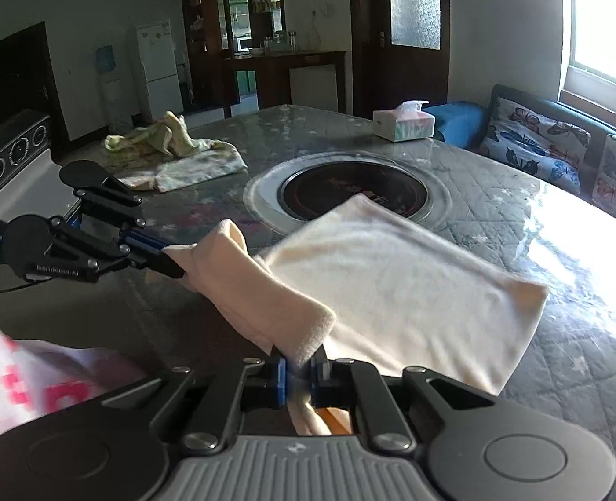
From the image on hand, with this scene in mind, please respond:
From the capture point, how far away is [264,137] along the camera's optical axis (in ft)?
2.43

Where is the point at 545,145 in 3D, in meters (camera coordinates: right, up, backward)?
(1.289, 0.582, -1.354)

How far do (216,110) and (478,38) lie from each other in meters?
3.33

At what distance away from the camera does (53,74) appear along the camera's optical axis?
2980mm

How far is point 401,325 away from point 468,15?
2262 mm

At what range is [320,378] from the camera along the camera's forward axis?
0.10 metres

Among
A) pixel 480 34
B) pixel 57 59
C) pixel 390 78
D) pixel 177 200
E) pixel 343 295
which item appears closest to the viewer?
pixel 343 295

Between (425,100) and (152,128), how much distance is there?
88.04 inches

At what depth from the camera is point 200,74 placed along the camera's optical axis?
4.07 m

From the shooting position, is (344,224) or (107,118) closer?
(344,224)

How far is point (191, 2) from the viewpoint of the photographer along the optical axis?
11.344 ft

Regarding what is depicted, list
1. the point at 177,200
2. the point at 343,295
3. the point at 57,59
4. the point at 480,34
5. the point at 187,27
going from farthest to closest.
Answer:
the point at 187,27
the point at 57,59
the point at 480,34
the point at 177,200
the point at 343,295

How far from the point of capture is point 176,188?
0.54 meters

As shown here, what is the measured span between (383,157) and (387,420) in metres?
0.60

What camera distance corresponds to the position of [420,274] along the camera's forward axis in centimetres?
33.2

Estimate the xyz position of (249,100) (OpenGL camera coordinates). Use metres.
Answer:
(-0.745, 1.943, -3.871)

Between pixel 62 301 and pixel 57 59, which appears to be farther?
pixel 57 59

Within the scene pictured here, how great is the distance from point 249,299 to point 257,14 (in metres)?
3.95

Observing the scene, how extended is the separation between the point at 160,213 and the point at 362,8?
265.2 centimetres

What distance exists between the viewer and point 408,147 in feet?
2.15

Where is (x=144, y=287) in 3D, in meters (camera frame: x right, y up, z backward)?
(-0.188, -0.042, -0.341)

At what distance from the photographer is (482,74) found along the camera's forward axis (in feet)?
5.54

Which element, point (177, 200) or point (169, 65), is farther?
point (169, 65)
